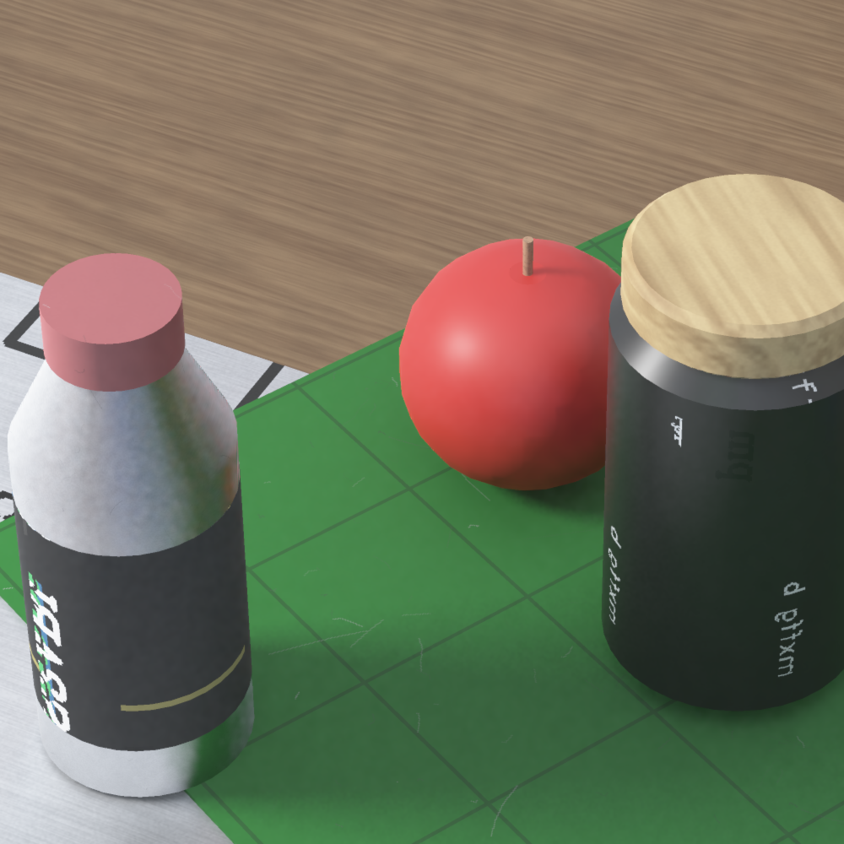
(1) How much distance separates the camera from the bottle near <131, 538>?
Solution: 31.8 in
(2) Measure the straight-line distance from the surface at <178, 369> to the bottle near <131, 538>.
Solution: 1.5 in
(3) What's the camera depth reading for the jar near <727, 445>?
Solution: 32.2 in
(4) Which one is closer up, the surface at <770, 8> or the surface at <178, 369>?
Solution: The surface at <178, 369>
